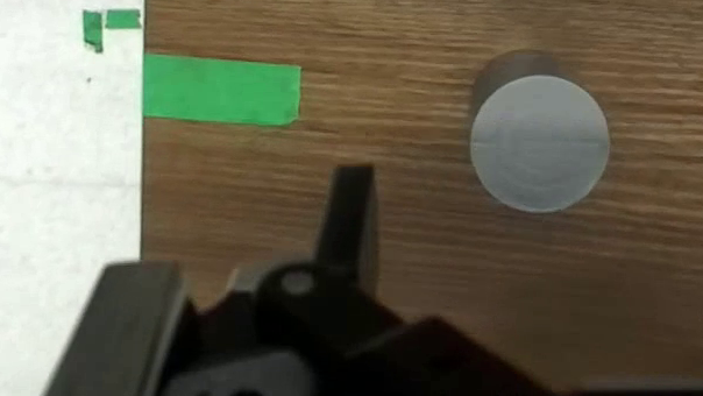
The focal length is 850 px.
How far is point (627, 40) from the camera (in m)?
0.327
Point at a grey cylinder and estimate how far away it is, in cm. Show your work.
Position in the image: (540, 143)
Endpoints: (470, 132), (608, 132)
Apparent span = 608 - 470 = 138 px
True span ≈ 4.2 cm
Distance from the camera = focal length * true span / apparent span = 850 * 4.2 / 138 = 25.9 cm
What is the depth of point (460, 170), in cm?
33.8
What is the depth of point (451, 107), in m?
0.333
